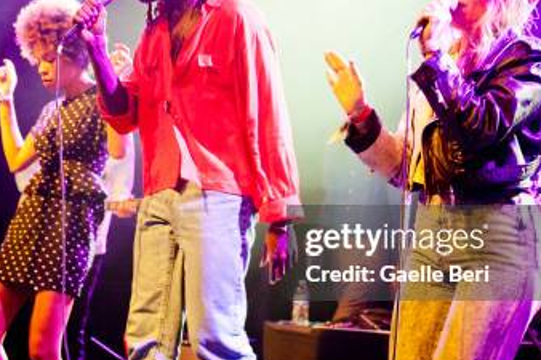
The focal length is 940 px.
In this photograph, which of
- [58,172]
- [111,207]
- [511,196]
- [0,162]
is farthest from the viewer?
[0,162]

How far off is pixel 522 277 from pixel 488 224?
19cm

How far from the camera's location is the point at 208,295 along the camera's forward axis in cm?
311

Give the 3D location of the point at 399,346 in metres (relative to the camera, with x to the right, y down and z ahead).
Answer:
(0.44, 0.57, 3.28)

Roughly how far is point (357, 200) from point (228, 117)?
5.06m

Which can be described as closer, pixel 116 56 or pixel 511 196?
pixel 511 196

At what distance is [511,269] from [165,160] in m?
1.21

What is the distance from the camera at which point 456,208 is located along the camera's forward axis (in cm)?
309

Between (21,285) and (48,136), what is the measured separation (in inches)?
29.7

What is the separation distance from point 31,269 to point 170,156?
1.42m

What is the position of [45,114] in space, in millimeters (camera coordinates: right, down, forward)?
(-1202, -350, 4940)

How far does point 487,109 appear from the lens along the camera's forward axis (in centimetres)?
289

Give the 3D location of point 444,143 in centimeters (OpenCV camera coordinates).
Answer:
(57, -12, 313)

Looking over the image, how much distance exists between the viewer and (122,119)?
358cm

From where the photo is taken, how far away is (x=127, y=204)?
5934mm

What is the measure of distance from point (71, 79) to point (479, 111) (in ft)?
8.38

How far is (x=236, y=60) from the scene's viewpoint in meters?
3.35

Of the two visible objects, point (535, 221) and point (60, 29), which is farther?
point (60, 29)

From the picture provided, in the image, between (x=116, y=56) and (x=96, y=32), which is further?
(x=116, y=56)

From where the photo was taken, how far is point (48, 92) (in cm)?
763

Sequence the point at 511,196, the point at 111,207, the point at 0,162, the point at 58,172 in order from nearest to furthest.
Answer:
the point at 511,196 → the point at 58,172 → the point at 111,207 → the point at 0,162

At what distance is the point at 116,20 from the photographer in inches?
300

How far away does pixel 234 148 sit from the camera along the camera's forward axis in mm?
3334
